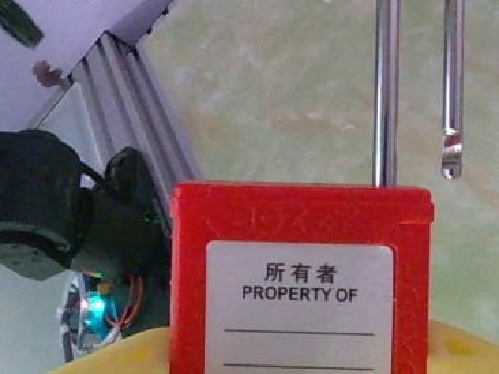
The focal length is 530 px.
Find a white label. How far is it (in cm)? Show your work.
Pixel: (297, 314)
Opposite edges: (206, 345), (390, 350)
Apparent size = sqrt((390 - 206)^2 + (350 - 345)^2) = 184 px
Real size ≈ 2.6 cm
Distance from the camera = focal length * real size / apparent size = 530 * 2.6 / 184 = 7.5 cm
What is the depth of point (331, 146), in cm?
35.8
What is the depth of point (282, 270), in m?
0.08
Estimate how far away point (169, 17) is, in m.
0.57
